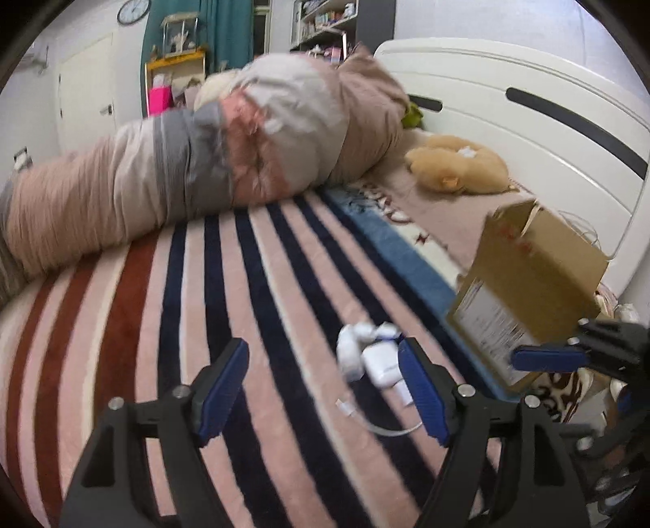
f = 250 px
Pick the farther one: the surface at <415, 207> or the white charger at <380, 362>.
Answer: The surface at <415, 207>.
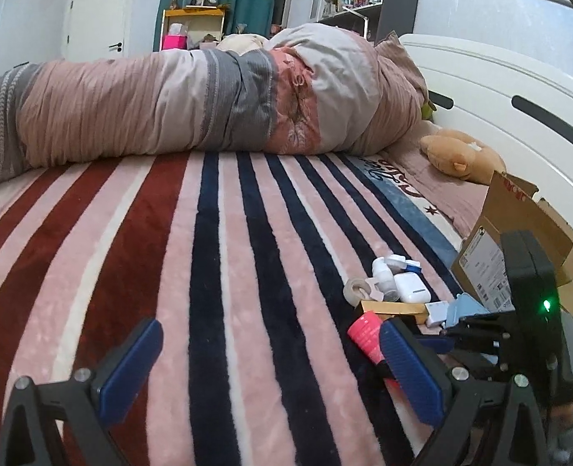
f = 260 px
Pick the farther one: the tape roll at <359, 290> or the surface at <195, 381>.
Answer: The tape roll at <359, 290>.
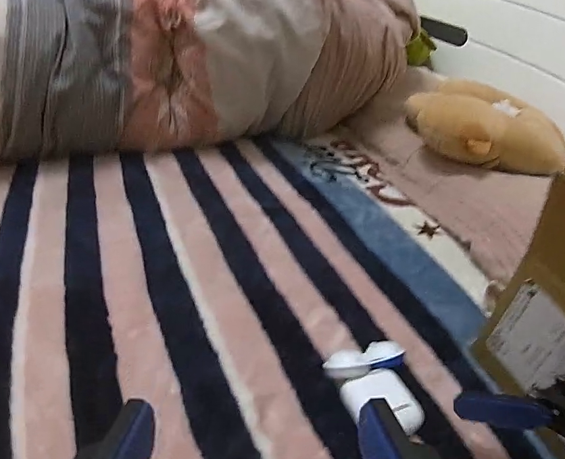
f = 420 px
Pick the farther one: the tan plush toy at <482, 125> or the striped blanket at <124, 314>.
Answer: The tan plush toy.
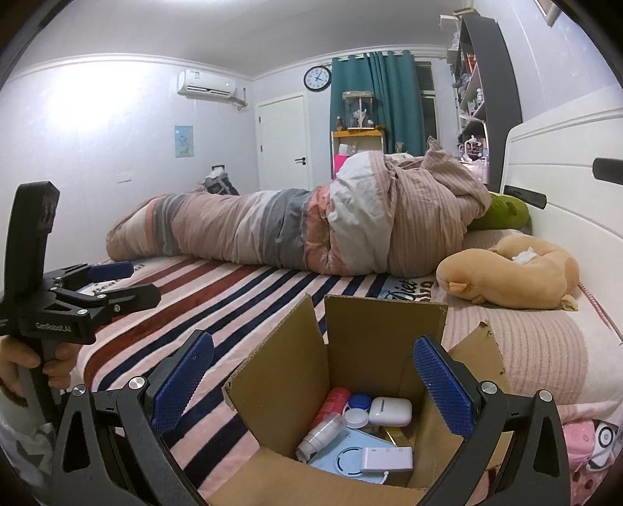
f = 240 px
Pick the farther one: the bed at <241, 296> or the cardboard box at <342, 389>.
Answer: The bed.
